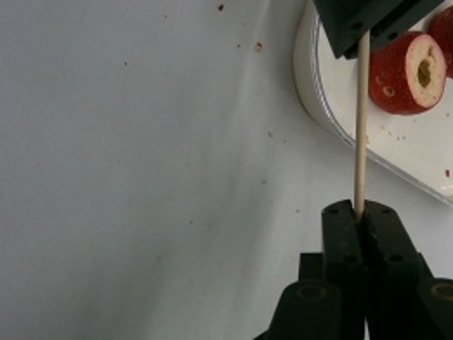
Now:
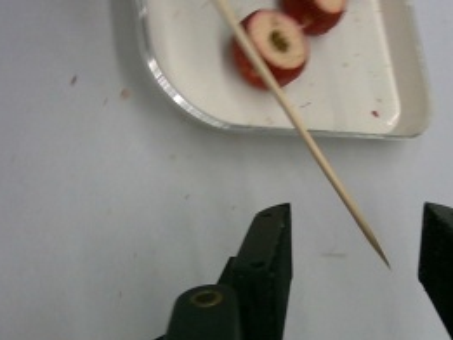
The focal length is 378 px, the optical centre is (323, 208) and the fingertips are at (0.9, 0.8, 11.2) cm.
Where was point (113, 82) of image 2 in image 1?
[258, 29]
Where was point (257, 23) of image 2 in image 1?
[418, 45]
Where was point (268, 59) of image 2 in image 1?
[410, 87]
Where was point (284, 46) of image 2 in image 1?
[426, 81]
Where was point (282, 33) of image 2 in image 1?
[430, 66]
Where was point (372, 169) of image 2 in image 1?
[419, 223]
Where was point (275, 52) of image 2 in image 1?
[417, 83]
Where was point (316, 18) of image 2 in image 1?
out of view
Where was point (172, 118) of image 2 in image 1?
[289, 94]
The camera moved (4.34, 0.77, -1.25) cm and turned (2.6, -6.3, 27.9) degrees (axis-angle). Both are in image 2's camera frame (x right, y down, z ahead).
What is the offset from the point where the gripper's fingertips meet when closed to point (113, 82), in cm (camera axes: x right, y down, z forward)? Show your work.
Match in image 1: (258, 29)
Lens distortion: small
Corrected for the turn = (258, 29) rotated by (-2.6, 6.3, -27.9) degrees = (231, 92)
Shift in x = 231 − 113 = 118 px
Pixels from centre = 231 − 323 = -92 px
Depth = (focal length × move right − pixels from centre × move ahead) / shift = (378 × 4.34 − (-92) × (-1.25)) / 118 = (1640.52 − 115) / 118 = 1525.52 / 118 = 12.9 cm
Right of the camera = (x − centre x) × depth / focal length = (113 − 323) × 12.9 / 378 = -7.2 cm
Down from the camera = (y − centre y) × depth / focal length = (82 − 208) × 12.9 / 378 = -4.3 cm
Offset = (right, down, depth) − fingertips = (-7.2, -4.3, 12.9) − (0.9, 0.8, 11.2) = (-8.1, -5.1, 1.7) cm
If I closed now, would that point be between the fingertips? no
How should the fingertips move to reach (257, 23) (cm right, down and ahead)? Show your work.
Match in image 1: (418, 45)
Lens distortion: small
Corrected for the turn = (418, 45) rotated by (-2.6, 6.3, -27.9) degrees = (375, 26)
Shift in x = 375 − 257 = 118 px
Pixels from centre = 375 − 323 = 52 px
Depth = (focal length × move right − pixels from centre × move ahead) / shift = (378 × 4.34 − 52 × (-1.25)) / 118 = (1640.52 − (-65)) / 118 = 1705.52 / 118 = 14.5 cm
Right of the camera = (x − centre x) × depth / focal length = (257 − 323) × 14.5 / 378 = -2.5 cm
Down from the camera = (y − centre y) × depth / focal length = (23 − 208) × 14.5 / 378 = -7.1 cm
Offset = (right, down, depth) − fingertips = (-2.5, -7.1, 14.5) − (0.9, 0.8, 11.2) = (-3.4, -7.9, 3.3) cm
If I closed now, would that point be between the fingertips? no
